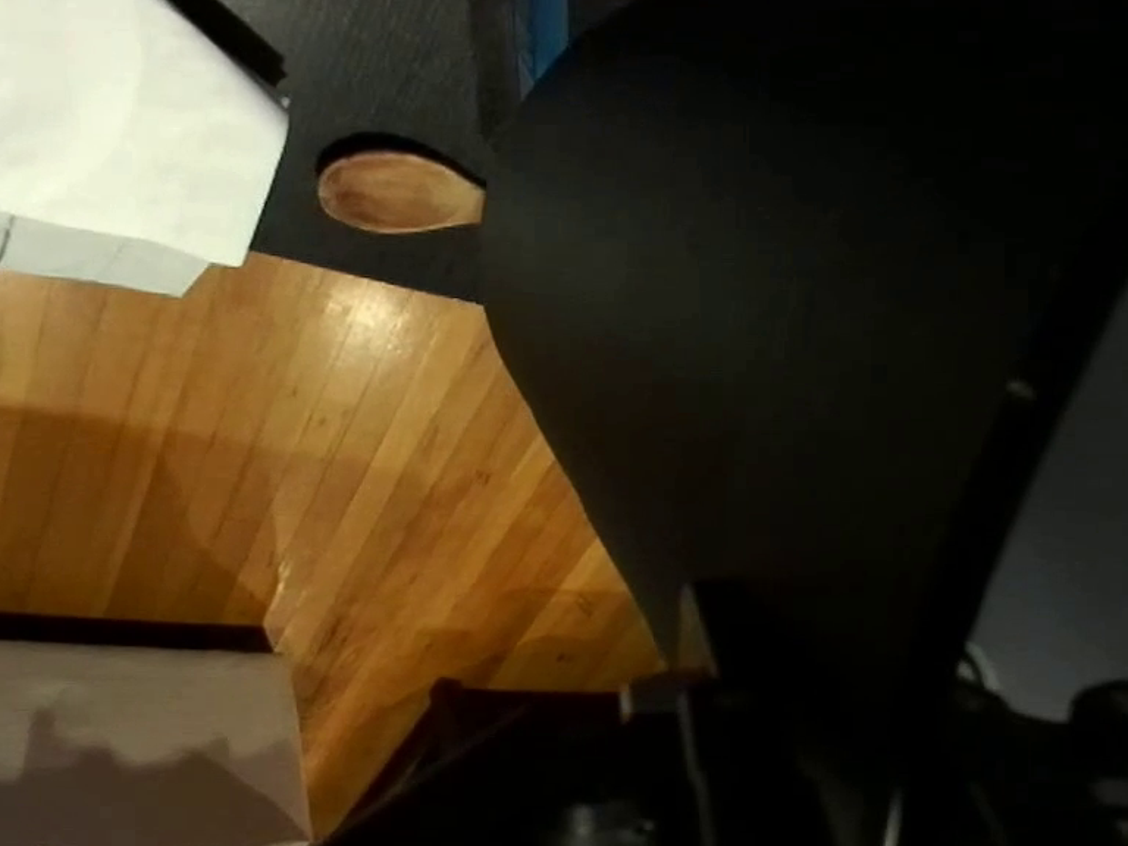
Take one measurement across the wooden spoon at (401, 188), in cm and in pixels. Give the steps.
Real span ≈ 4.2 cm
Edges: (401, 152), (401, 232)
Apparent span = 232 - 152 = 80 px
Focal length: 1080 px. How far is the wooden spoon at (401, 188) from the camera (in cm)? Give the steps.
Depth = focal length × real span / apparent span = 1080 × 4.2 / 80 = 56.7 cm
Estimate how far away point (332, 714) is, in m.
2.25
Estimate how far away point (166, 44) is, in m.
0.45
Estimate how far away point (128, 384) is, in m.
1.48
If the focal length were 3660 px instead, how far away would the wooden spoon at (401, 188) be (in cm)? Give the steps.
Depth = focal length × real span / apparent span = 3660 × 4.2 / 80 = 192.2 cm
